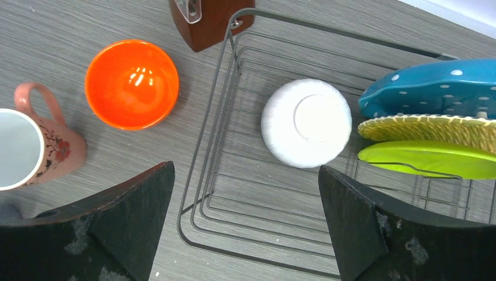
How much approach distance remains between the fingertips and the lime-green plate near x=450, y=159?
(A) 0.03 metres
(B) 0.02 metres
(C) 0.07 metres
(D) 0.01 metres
(C) 0.07 metres
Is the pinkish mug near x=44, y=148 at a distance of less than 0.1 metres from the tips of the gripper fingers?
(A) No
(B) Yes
(A) No
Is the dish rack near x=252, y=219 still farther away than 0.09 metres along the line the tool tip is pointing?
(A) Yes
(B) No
(B) No
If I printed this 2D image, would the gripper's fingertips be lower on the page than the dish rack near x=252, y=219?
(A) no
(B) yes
(A) no
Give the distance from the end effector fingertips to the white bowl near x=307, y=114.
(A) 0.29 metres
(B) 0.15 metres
(B) 0.15 metres
